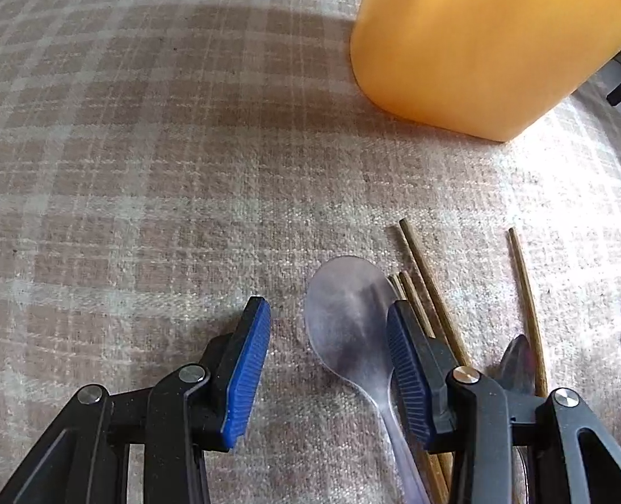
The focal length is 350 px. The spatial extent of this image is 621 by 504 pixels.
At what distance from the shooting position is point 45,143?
127mm

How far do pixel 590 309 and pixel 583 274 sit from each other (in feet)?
0.077

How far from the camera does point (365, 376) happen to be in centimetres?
12.7

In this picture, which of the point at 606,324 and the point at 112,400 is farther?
the point at 606,324

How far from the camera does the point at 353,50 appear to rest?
0.561 feet

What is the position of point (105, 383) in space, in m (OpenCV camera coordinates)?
(-0.075, 0.050, 0.106)

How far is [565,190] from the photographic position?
0.192 metres

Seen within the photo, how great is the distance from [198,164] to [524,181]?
0.185 m

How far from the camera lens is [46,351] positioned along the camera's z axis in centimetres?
10.3

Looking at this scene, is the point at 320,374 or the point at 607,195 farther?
the point at 607,195

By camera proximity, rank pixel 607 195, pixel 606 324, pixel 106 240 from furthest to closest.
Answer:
1. pixel 607 195
2. pixel 606 324
3. pixel 106 240

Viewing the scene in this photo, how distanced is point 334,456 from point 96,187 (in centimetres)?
14.4

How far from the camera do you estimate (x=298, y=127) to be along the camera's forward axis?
0.159 meters

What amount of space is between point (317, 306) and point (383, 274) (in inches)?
1.25

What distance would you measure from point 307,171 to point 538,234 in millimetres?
137

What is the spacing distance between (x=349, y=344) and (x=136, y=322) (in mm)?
80

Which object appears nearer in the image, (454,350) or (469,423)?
(469,423)

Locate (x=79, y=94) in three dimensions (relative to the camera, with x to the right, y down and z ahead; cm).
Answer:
(-12.2, -7.8, 13.9)

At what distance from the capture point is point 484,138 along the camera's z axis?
185 mm

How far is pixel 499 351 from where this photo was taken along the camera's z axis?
0.468 feet

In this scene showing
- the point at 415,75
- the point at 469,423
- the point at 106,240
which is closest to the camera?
the point at 469,423

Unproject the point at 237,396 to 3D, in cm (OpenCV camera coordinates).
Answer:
(-1.8, 3.5, 7.9)

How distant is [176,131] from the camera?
14.5cm
